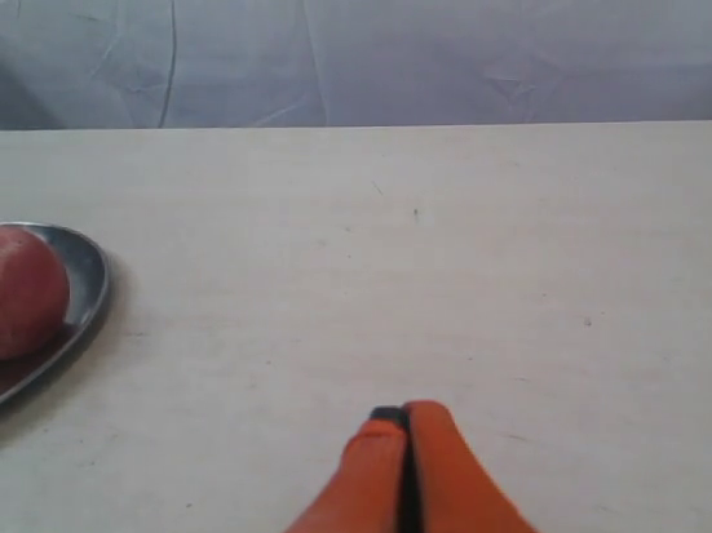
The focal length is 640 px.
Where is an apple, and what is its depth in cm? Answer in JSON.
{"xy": [27, 291], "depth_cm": 38.0}
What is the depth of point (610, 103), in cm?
71.0
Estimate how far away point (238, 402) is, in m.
0.36
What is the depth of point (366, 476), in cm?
8.9
